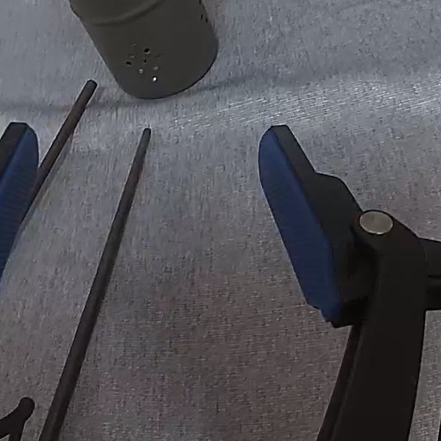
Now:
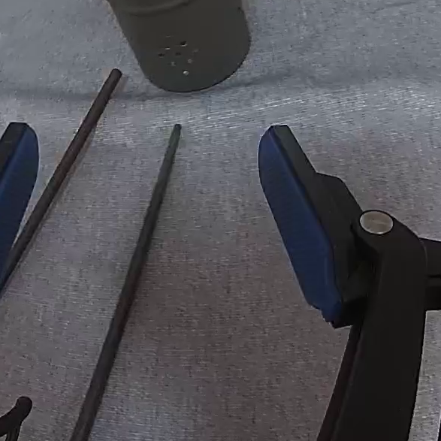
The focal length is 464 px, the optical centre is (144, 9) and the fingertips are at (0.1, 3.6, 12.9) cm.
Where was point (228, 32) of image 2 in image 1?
[194, 40]
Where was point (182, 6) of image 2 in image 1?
[143, 14]
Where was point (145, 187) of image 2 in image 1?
[116, 189]
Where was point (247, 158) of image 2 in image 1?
[212, 158]
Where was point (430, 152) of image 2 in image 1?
[392, 142]
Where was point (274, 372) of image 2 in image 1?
[237, 361]
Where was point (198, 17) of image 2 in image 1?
[161, 26]
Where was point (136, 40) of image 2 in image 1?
[104, 50]
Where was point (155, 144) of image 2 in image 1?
[127, 148]
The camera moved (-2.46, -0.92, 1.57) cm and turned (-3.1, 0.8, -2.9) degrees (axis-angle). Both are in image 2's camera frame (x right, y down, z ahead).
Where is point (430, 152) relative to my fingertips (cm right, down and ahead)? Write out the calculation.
In image 1: (392, 142)
Lens distortion: too large to triangulate
Depth by eye ≈ 19.1 cm
Right of the camera ≈ 14.3 cm
Down from the camera ≈ 7.1 cm
Offset = (right, down, depth) − fingertips = (14.3, 7.1, 19.1) − (0.1, 3.6, 12.9) = (14.2, 3.5, 6.2) cm
Is that point where the fingertips would close? no
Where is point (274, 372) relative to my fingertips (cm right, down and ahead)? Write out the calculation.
In image 1: (237, 361)
Lens distortion: too large to triangulate
Depth by eye ≈ 14.2 cm
Right of the camera ≈ 5.4 cm
Down from the camera ≈ 15.0 cm
Offset = (right, down, depth) − fingertips = (5.4, 15.0, 14.2) − (0.1, 3.6, 12.9) = (5.3, 11.4, 1.3) cm
Is that point where the fingertips would close? no
